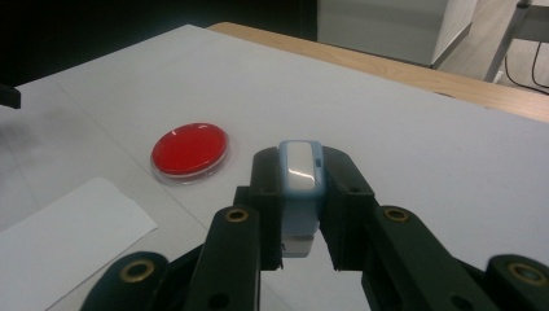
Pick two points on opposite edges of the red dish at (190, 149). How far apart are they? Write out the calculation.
Physical size ≈ 7.6 cm
Edge pixels: (153, 166), (226, 137)
Apparent size = sqrt((226 - 153)^2 + (166 - 137)^2) = 79 px
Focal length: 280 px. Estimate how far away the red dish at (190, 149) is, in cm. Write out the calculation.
Depth = focal length * physical size / apparent size = 280 * 7.6 / 79 = 26.9 cm
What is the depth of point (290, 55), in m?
0.457
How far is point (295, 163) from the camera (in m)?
0.092
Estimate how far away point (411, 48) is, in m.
1.530
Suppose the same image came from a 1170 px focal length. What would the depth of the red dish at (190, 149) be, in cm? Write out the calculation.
Depth = focal length * physical size / apparent size = 1170 * 7.6 / 79 = 112.6 cm
